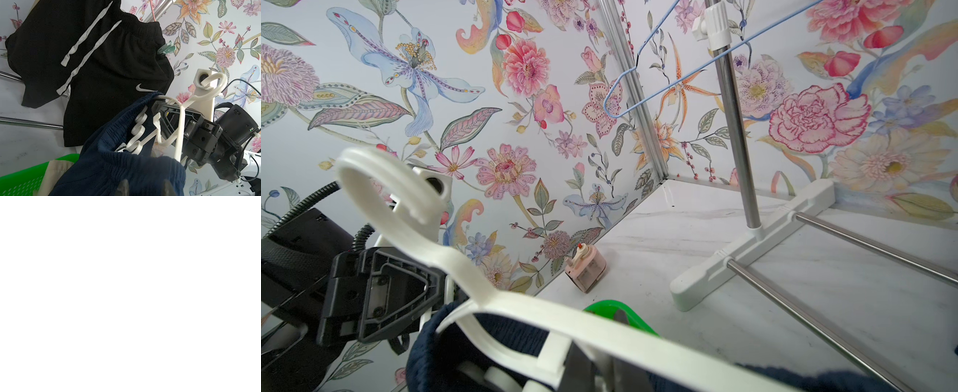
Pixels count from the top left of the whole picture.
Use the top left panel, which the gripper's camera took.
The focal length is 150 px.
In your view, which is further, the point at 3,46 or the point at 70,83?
the point at 3,46

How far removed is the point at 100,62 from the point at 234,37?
0.697 m

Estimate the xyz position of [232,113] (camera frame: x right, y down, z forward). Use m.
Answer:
(0.202, 0.028, 0.286)

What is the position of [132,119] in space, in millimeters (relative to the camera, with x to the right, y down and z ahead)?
(5, 32, 250)

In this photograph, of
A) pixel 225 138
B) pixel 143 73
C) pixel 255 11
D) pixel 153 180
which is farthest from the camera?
pixel 255 11

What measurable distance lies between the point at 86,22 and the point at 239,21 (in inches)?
29.25

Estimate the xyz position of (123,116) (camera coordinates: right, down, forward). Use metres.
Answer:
(-0.010, 0.027, 0.240)

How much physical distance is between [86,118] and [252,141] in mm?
737

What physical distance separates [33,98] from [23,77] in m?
0.064

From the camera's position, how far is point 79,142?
1.635 ft

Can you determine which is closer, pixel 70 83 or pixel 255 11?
pixel 70 83

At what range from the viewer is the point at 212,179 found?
0.735 metres

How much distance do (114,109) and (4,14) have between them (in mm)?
451

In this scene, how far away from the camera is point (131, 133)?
245 millimetres

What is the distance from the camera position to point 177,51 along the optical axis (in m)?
0.861

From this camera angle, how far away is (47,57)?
18.52 inches

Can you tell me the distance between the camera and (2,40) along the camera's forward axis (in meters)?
0.588

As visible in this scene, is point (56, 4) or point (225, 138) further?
point (56, 4)

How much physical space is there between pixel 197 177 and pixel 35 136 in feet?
2.435

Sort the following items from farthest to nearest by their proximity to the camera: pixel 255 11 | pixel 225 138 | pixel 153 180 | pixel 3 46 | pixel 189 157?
pixel 255 11 → pixel 3 46 → pixel 225 138 → pixel 189 157 → pixel 153 180

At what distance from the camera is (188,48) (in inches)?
32.88

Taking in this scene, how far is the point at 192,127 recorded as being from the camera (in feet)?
0.787

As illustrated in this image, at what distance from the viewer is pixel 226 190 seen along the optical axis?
465mm
